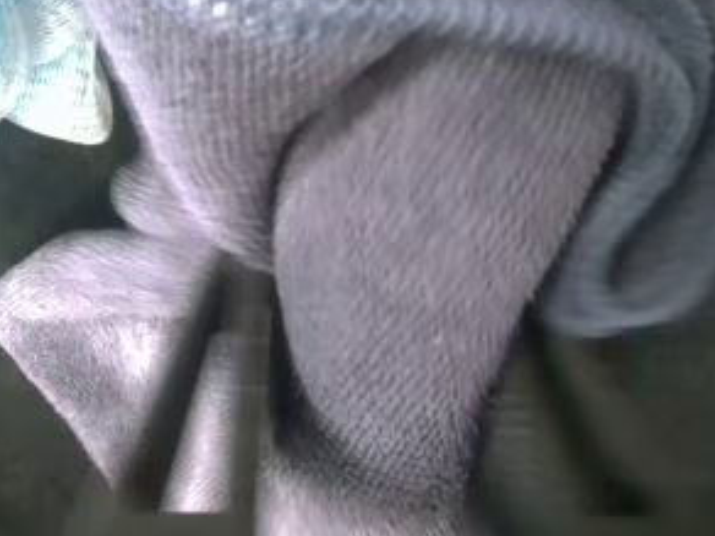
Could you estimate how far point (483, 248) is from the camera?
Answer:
96 mm or so.
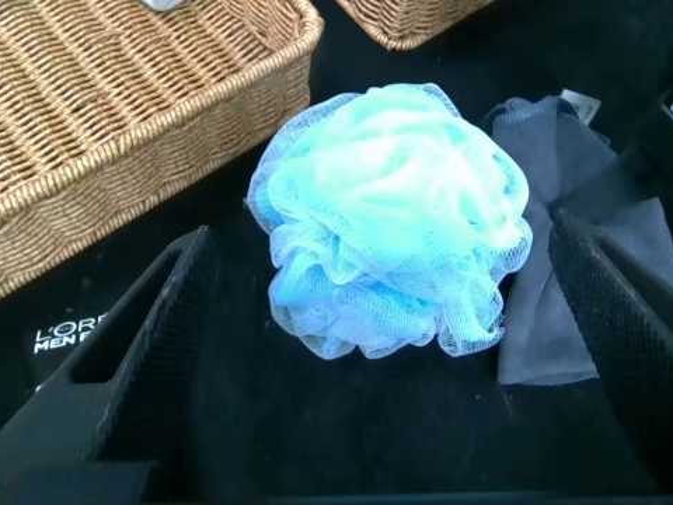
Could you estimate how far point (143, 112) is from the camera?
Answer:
297 mm or so.
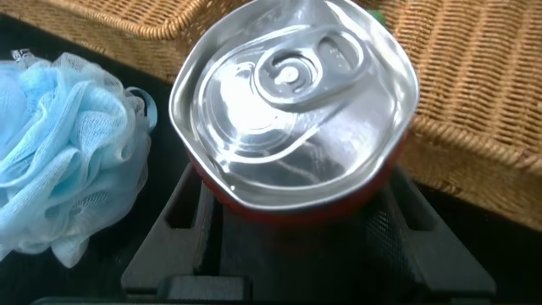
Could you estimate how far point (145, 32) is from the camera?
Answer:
191 mm or so.
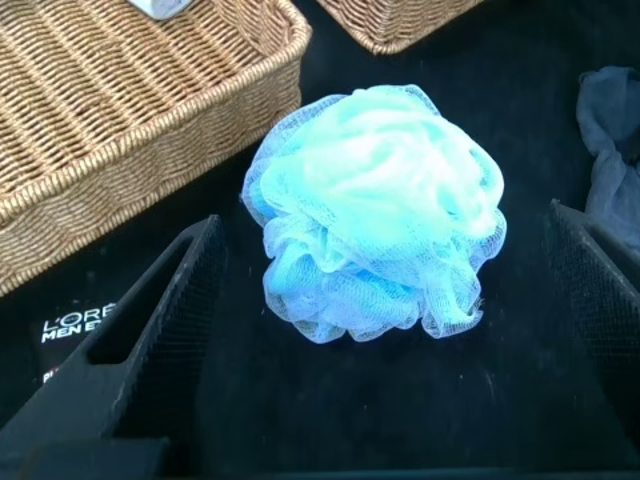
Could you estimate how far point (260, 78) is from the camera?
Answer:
255 mm or so.
